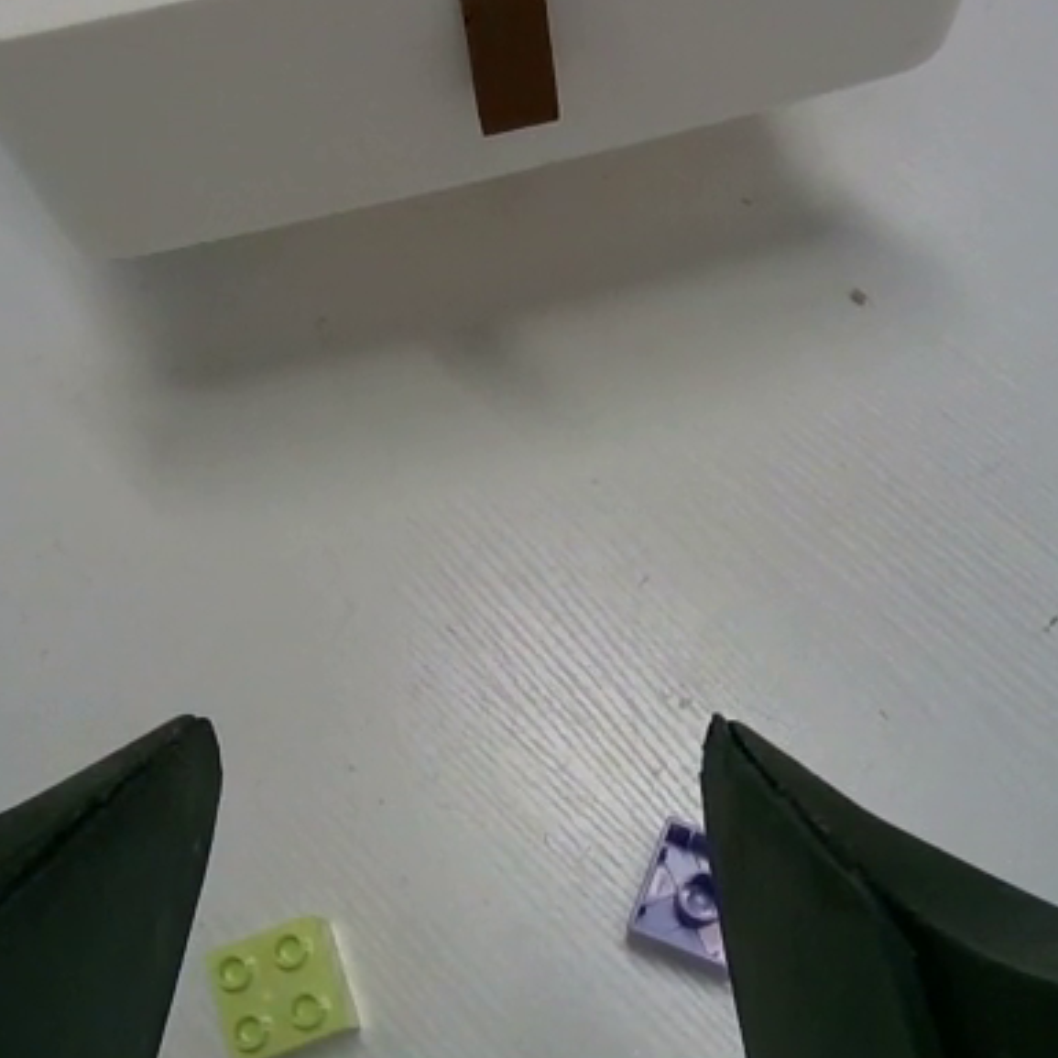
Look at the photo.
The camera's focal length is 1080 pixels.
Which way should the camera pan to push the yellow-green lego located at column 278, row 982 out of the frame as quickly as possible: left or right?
Right

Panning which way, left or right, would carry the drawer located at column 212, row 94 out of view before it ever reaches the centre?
Right

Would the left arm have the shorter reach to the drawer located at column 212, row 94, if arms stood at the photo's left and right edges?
Yes

